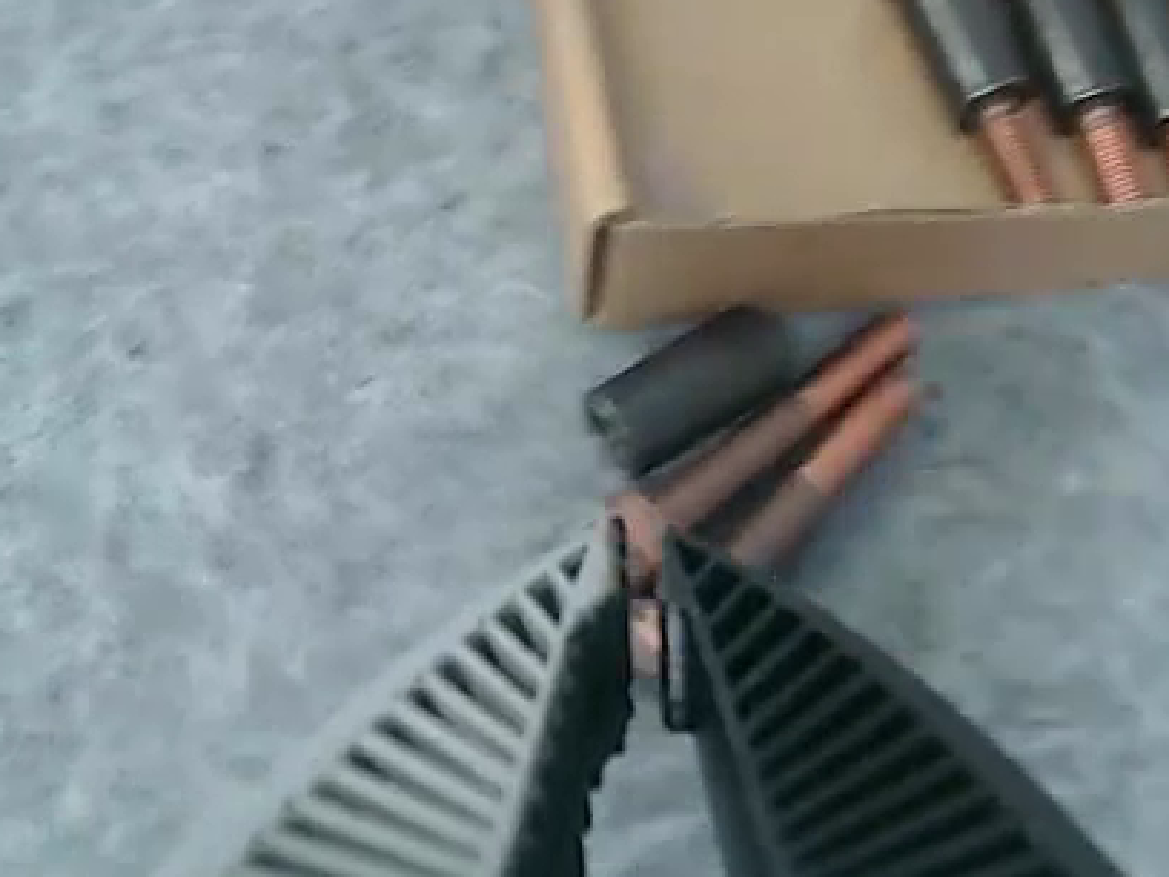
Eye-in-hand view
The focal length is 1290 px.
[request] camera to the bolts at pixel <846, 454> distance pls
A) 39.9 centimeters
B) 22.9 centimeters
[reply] B
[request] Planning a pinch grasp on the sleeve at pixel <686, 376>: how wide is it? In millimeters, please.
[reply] 18 millimeters.
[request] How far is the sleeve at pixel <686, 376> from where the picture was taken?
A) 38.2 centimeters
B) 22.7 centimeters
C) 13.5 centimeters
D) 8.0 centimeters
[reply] B
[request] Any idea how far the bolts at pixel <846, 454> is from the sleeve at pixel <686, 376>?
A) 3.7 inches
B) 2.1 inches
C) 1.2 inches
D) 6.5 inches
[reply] C
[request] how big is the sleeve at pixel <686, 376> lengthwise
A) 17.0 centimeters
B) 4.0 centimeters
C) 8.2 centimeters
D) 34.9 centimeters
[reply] B
